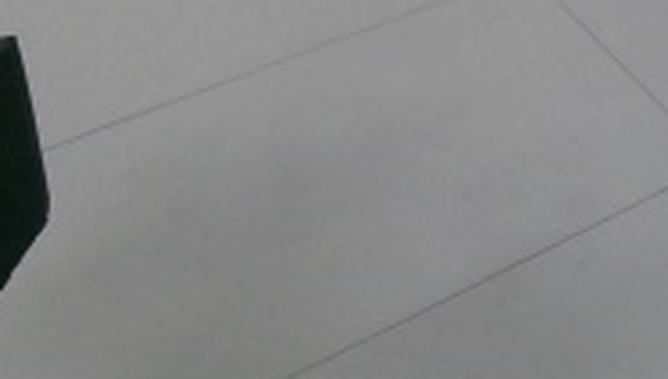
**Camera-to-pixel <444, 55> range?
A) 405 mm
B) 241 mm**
B

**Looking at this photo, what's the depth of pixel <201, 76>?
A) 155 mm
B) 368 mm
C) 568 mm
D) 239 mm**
D

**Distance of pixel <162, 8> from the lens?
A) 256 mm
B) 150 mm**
A

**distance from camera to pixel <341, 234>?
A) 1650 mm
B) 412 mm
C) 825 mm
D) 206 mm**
D

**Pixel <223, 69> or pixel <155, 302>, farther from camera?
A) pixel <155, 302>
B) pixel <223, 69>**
B

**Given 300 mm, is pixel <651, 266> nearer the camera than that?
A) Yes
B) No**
A

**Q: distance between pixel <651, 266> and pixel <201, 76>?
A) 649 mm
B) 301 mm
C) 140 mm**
C

